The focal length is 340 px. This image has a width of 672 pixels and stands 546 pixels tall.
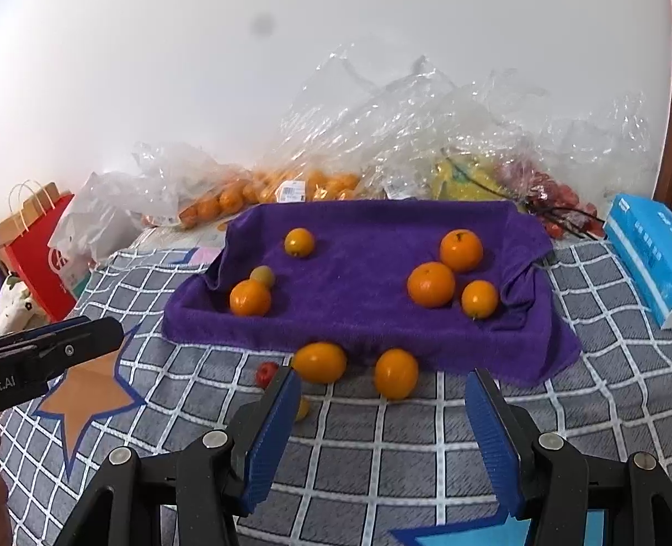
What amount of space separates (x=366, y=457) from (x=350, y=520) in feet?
0.153

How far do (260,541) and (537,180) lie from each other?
0.464 metres

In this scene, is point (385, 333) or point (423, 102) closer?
point (385, 333)

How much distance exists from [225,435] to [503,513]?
0.576 feet

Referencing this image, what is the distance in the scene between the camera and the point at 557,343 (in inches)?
8.78

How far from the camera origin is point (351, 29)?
410 millimetres

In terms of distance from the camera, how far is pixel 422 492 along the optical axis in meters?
0.174

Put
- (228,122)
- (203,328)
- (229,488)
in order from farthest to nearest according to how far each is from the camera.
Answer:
(228,122) > (203,328) > (229,488)

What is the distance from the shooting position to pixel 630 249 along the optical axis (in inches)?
10.12

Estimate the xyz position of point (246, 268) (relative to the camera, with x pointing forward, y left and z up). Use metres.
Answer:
(0.386, 0.104, 0.006)

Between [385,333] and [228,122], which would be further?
[228,122]

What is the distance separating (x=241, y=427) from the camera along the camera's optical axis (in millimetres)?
81

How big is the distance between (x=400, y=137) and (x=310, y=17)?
0.792ft

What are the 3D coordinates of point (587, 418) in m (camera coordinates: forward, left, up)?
(0.169, -0.168, -0.099)

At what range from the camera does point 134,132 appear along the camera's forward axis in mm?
587

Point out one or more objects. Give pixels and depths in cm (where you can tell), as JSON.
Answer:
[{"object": "purple towel", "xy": [353, 309], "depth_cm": 31.1}, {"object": "blue tissue pack", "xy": [662, 258], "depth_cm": 20.3}, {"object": "small yellow fruit", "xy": [301, 408]}, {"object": "small red tomato", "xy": [265, 372]}]

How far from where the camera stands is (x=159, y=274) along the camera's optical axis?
426mm

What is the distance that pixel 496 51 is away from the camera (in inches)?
14.82
